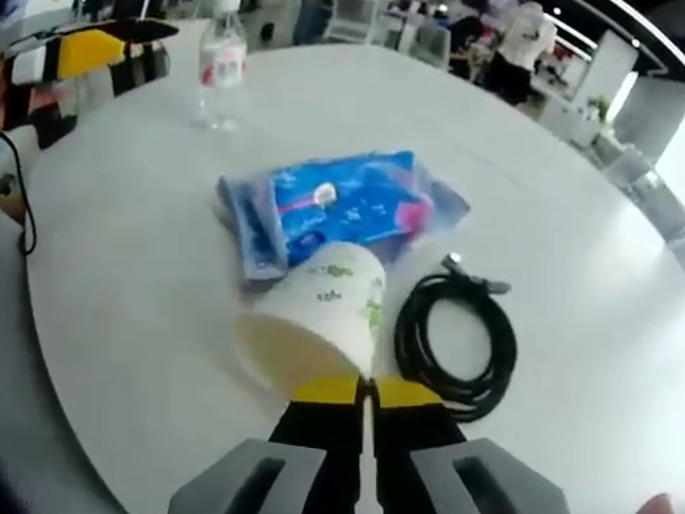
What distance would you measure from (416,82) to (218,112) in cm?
52.1

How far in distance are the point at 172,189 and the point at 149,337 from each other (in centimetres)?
15.3

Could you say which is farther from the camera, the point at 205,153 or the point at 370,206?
the point at 205,153

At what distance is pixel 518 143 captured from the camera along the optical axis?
1.597 feet

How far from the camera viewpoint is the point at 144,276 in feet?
0.589

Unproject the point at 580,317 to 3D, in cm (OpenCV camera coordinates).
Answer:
(26.0, 7.0, 22.2)

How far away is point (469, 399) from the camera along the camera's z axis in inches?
6.19

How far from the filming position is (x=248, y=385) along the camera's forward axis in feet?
0.499

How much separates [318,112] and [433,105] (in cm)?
27.6

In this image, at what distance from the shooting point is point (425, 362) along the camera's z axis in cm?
16.9

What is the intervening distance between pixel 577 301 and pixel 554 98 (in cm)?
289.6

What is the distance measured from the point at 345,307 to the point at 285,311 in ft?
0.089

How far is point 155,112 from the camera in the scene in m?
0.335

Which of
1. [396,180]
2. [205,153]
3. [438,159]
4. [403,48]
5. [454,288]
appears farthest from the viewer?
[403,48]

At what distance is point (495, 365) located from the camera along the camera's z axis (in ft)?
0.583

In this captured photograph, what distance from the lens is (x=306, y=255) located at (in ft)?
0.623

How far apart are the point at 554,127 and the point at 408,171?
9.812ft

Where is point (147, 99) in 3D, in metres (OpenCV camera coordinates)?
(-0.373, -0.287, 0.366)

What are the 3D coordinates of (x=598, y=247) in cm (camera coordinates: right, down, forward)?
(41.6, -1.3, 31.5)

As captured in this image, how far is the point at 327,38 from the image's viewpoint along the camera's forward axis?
218.3 cm

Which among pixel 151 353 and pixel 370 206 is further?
pixel 370 206

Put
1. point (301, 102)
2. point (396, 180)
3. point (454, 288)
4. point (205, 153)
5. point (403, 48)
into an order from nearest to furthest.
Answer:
1. point (454, 288)
2. point (396, 180)
3. point (205, 153)
4. point (301, 102)
5. point (403, 48)

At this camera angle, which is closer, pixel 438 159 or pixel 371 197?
pixel 371 197
